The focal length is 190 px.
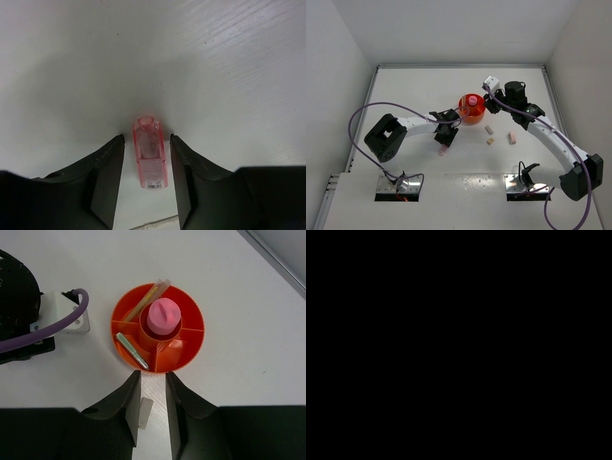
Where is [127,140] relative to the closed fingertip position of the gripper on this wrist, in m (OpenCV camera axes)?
(-0.015, 0.002, 0.000)

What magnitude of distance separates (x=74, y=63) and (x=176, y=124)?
8.0 cm

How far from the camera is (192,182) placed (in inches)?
2.68

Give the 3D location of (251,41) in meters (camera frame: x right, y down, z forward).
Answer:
(0.056, -0.042, 0.107)

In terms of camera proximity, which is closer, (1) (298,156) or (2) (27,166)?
(2) (27,166)

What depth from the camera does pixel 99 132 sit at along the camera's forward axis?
142 millimetres

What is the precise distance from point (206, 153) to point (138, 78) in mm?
94

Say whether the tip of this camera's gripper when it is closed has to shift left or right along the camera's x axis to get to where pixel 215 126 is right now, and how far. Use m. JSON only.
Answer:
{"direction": "right", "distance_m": 0.054}

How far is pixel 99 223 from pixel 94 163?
2.7cm

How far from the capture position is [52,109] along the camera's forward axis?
0.413ft

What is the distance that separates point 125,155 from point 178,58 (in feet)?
0.30

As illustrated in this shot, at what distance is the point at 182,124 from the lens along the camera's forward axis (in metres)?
0.14

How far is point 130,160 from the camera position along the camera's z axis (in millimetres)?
165

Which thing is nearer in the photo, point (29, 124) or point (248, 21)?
point (248, 21)

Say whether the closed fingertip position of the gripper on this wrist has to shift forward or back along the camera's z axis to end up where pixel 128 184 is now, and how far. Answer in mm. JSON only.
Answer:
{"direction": "forward", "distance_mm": 39}

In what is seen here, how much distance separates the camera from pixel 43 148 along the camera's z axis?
5.85 inches

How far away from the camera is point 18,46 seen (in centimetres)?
10.0

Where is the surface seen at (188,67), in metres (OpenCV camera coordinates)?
(0.021, -0.029, 0.115)

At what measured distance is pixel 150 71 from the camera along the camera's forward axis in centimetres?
11.4

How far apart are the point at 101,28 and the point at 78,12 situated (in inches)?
0.49

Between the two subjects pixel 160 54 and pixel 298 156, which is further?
pixel 298 156

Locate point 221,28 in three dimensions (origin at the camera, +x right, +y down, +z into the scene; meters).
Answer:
(0.036, -0.047, 0.102)

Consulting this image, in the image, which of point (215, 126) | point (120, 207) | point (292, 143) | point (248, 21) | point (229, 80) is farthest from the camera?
point (120, 207)

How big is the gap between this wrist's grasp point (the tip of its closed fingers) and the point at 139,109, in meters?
0.03

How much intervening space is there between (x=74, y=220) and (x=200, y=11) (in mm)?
108

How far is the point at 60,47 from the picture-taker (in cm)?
10.2

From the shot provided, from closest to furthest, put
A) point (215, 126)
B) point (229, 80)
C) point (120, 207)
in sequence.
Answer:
point (229, 80) → point (215, 126) → point (120, 207)
